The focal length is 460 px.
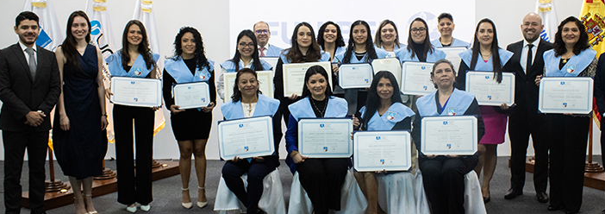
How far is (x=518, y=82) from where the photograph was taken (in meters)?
3.92

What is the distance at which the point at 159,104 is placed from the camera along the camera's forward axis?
3797 mm

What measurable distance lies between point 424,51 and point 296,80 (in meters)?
1.17

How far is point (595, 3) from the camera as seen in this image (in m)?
5.10

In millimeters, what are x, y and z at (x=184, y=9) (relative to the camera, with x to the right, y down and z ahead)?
(-1678, -1399, 6673)

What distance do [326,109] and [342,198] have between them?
657mm

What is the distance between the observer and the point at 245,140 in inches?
129

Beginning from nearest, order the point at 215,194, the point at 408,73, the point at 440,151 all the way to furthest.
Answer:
the point at 440,151
the point at 408,73
the point at 215,194

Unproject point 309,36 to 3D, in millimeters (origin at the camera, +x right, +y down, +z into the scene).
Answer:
(66, -616, 4033)

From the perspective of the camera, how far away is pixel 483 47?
3.90 m

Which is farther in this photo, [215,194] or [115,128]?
[215,194]

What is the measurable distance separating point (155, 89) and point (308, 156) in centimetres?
143

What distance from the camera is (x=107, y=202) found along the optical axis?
171 inches

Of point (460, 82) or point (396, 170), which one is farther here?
point (460, 82)

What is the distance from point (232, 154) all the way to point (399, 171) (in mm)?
1190

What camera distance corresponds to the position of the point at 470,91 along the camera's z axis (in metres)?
3.73

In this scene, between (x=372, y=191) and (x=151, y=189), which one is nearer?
(x=372, y=191)

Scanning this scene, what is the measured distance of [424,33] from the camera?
13.2 feet

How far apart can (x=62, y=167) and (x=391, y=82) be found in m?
2.58

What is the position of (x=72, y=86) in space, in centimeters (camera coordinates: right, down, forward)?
(-175, -15, 359)

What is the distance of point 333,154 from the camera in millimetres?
3224

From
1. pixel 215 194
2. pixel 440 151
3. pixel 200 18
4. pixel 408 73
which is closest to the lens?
pixel 440 151

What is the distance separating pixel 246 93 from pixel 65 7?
14.9 feet
